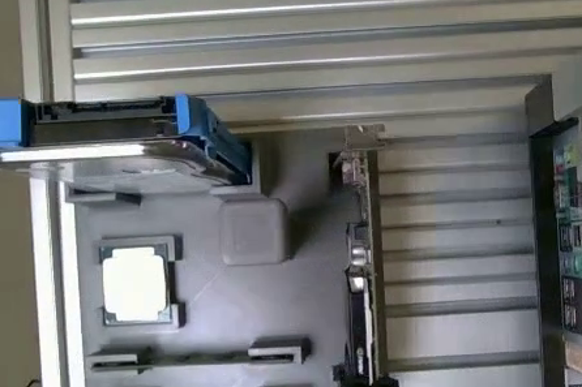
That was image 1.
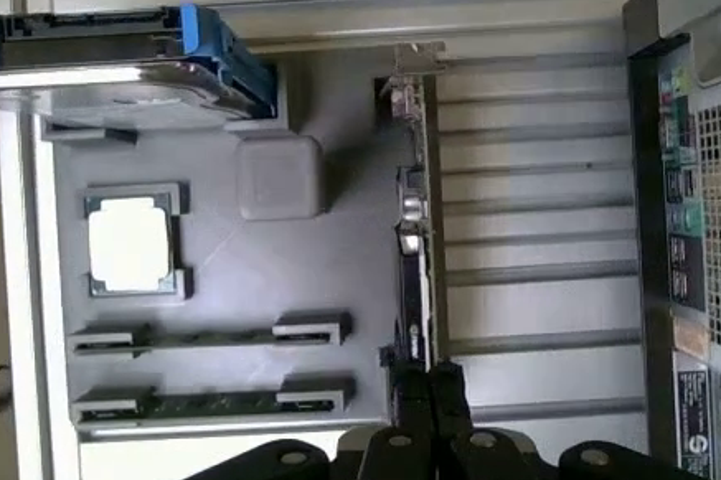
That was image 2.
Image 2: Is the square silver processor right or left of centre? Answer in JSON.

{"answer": "left"}

